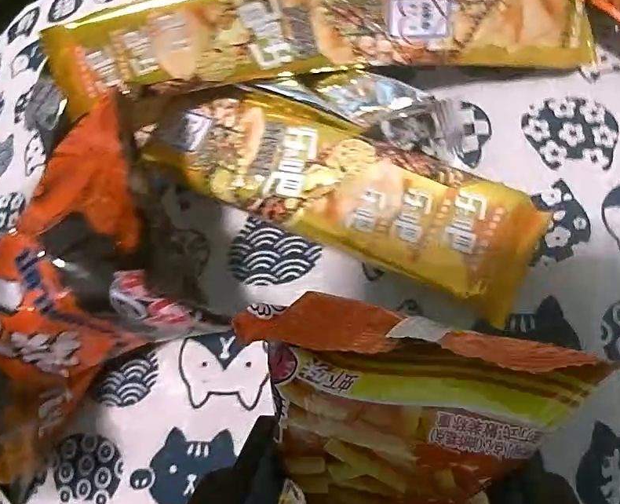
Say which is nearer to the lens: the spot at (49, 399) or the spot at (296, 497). The spot at (296, 497).
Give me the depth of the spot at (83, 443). Roughly 7.2 inches.
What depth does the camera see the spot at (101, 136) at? Roughly 6.3 inches.
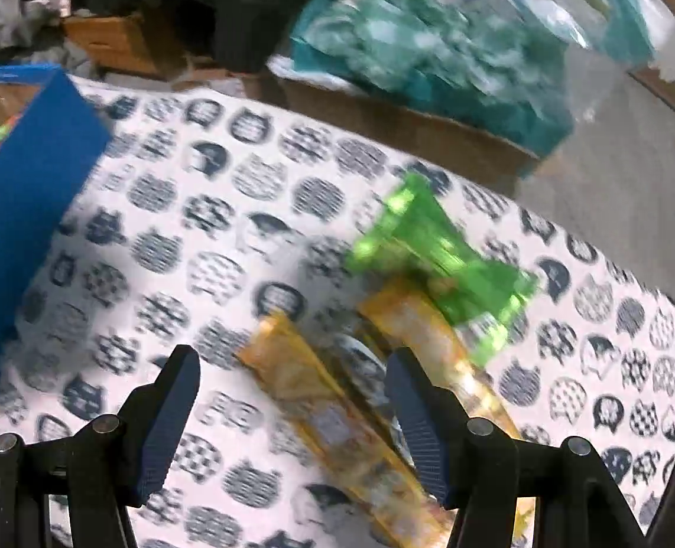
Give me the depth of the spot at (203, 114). Roughly 11.4 inches.
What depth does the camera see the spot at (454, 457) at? Roughly 2.8 inches.
